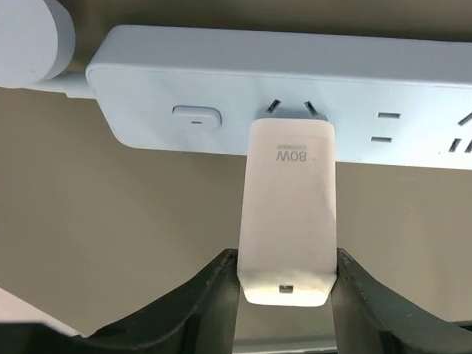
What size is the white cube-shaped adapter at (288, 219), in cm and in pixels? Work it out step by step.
True size ≈ 6.6 cm
Opposite edges: (286, 305), (291, 119)
Size in pixels = sqrt((291 - 286)^2 + (305 - 119)^2) = 186 px
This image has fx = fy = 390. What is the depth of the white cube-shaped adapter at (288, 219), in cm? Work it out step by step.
Depth = focal length * true size / size in pixels = 390 * 6.6 / 186 = 13.8 cm
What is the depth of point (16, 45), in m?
0.123
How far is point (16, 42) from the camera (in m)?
0.123
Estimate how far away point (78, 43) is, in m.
0.155
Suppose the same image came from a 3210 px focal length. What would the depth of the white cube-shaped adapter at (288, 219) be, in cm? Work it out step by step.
Depth = focal length * true size / size in pixels = 3210 * 6.6 / 186 = 113.9 cm
